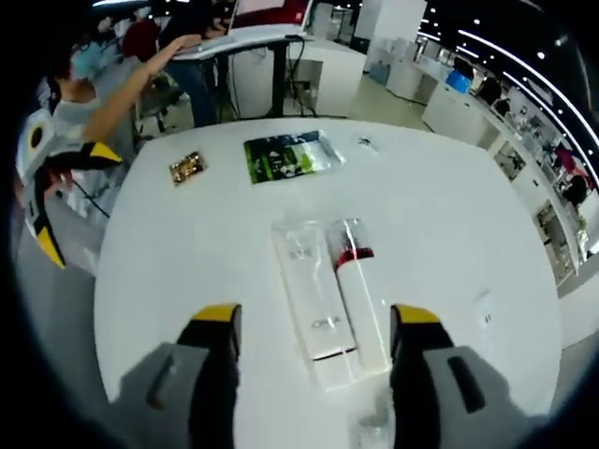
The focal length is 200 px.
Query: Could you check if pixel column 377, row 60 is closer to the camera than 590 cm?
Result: yes
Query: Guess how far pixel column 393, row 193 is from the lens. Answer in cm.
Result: Pixel column 393, row 193 sits about 53.2 cm away.
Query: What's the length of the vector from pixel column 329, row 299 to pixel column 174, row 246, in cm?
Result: About 26.3 cm.
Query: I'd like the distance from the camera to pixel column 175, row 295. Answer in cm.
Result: I'd say 21.0 cm.
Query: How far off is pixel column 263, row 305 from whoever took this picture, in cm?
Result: That's 23.8 cm.
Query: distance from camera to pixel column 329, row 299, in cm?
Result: Estimated at 26.4 cm.
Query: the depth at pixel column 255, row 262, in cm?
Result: About 28.4 cm.
